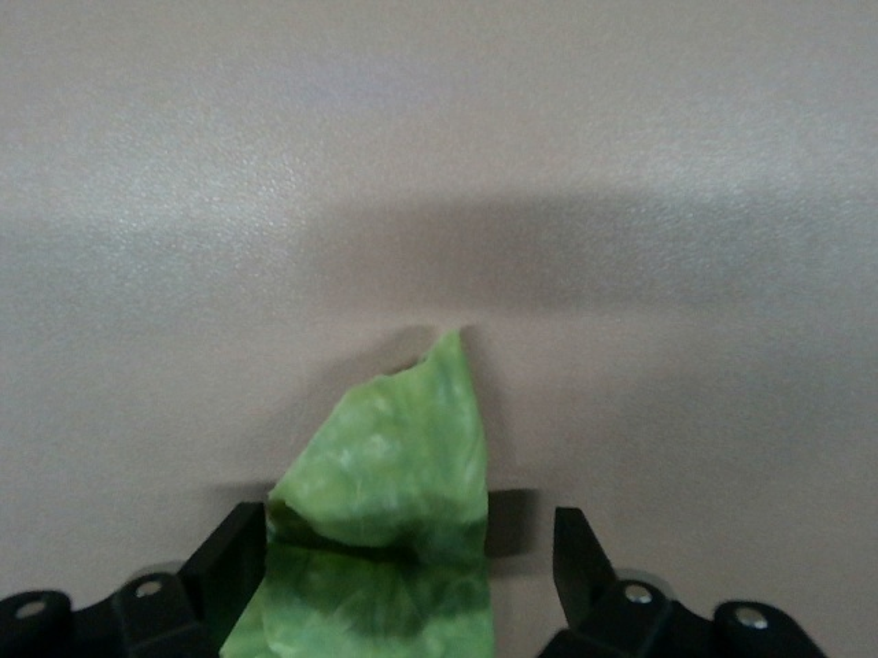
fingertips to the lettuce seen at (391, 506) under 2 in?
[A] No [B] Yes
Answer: [B]
